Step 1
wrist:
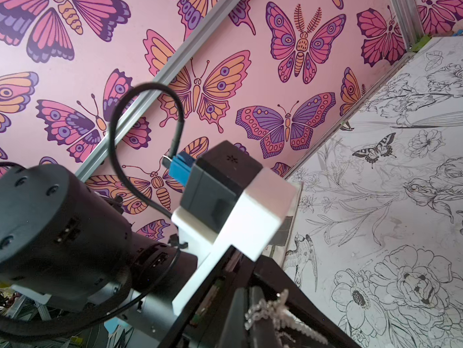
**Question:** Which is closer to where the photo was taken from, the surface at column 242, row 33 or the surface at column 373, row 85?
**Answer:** The surface at column 242, row 33.

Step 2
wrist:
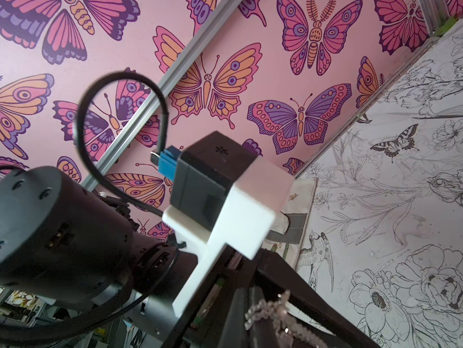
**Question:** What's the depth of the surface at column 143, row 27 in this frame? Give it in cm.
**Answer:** Approximately 48.9 centimetres.

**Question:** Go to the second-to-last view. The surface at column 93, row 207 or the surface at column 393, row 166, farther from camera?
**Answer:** The surface at column 393, row 166.

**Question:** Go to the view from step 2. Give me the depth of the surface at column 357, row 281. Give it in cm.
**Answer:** Approximately 35.3 centimetres.

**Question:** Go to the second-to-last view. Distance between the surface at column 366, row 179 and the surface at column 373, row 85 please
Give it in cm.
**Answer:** Approximately 36.4 centimetres.

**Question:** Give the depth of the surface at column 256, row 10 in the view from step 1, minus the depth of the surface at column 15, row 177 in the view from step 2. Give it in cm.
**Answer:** 37.8 centimetres.

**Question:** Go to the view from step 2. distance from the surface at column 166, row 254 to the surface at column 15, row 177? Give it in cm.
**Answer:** Approximately 9.5 centimetres.

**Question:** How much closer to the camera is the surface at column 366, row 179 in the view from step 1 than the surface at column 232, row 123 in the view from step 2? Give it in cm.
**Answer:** 15.7 centimetres.

